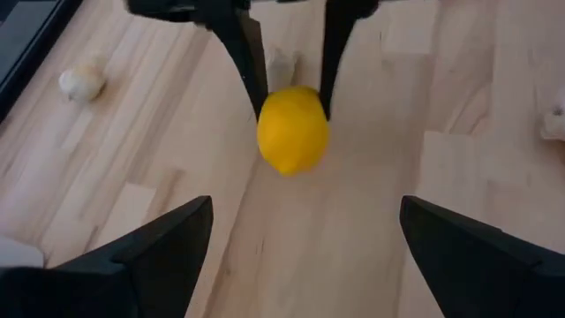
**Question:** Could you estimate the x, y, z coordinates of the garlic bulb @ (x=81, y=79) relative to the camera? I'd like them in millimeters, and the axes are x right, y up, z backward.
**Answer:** (-238, 96, -331)

